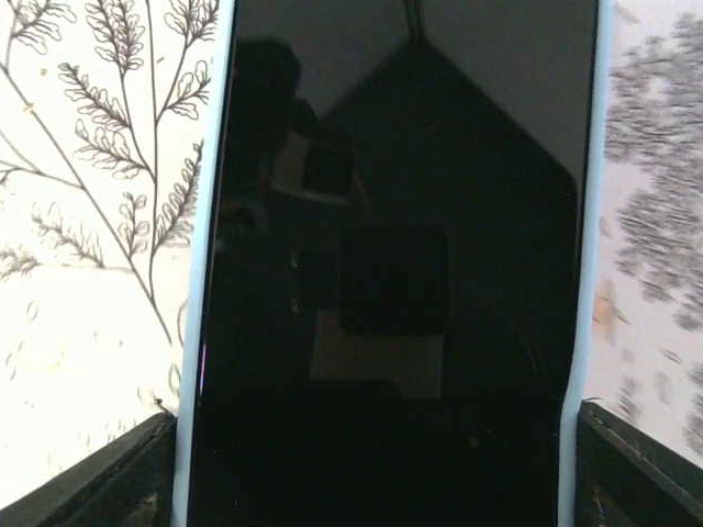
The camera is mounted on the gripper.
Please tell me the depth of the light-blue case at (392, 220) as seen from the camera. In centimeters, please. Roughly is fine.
~9 cm
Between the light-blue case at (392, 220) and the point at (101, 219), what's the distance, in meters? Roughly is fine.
~0.06 m
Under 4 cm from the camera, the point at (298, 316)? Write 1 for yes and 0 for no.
0
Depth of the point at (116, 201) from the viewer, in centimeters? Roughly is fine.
~10 cm
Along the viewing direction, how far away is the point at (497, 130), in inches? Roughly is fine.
~4 in
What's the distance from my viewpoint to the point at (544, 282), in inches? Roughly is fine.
~3 in
